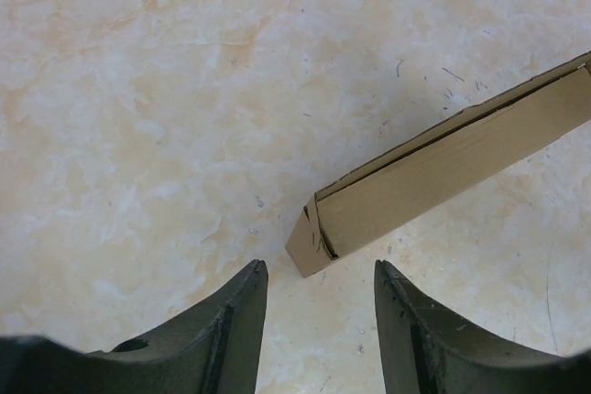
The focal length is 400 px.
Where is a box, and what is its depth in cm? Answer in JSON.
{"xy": [503, 128], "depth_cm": 22.0}
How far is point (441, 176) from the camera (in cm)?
21.0
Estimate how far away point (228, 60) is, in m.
0.357
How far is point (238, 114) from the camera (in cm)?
34.6
